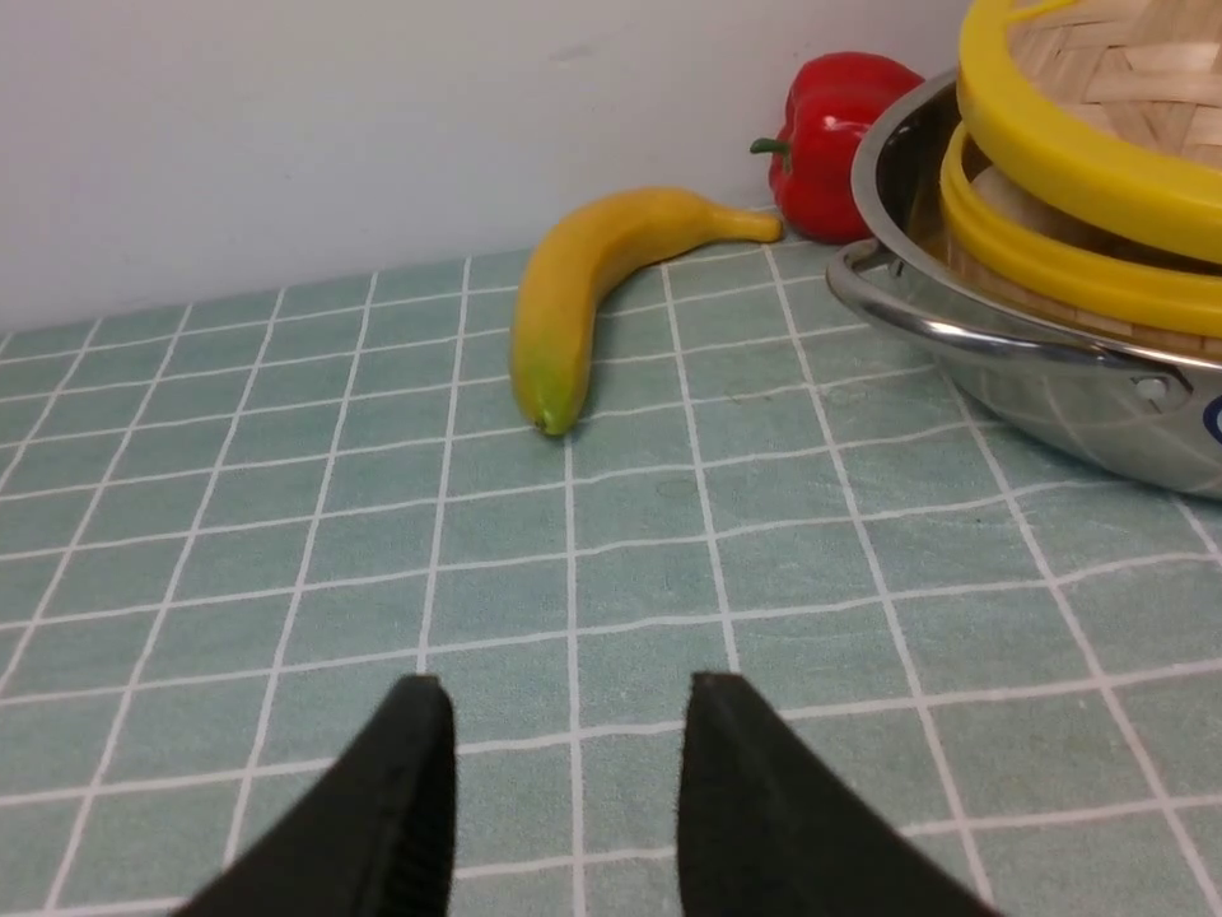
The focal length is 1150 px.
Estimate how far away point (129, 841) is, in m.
0.309
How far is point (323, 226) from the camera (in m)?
0.545
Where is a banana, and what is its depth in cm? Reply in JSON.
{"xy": [643, 224], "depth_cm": 50.3}
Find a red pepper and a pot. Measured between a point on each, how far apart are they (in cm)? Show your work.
Red pepper: pixel (852, 84), depth: about 48.1 cm
Pot: pixel (1208, 428), depth: about 31.0 cm
Offset in the image plane: about 15.8 cm
Depth offset = 48.1 - 31.0 = 17.1 cm
Distance = sqrt(offset in the image plane^2 + depth offset^2) = sqrt(15.8^2 + 17.1^2) = 23.3 cm
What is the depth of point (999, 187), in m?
0.360
